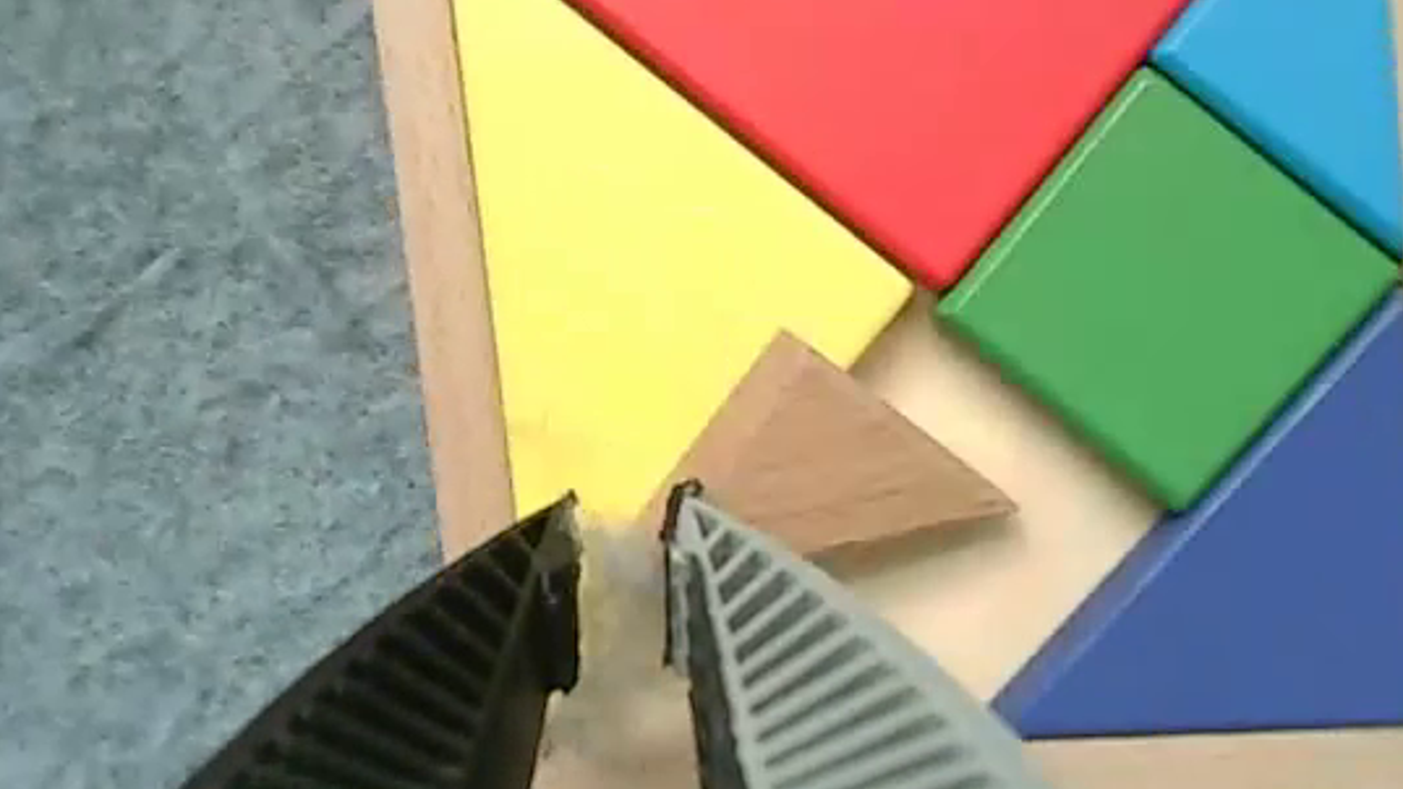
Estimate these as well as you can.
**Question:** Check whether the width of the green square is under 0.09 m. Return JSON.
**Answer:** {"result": true}

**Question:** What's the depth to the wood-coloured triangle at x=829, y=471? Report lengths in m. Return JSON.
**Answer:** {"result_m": 0.133}

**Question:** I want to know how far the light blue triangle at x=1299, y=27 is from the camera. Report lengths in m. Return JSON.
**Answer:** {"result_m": 0.124}

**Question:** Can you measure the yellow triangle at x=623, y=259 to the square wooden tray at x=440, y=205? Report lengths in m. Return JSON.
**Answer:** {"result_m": 0.023}

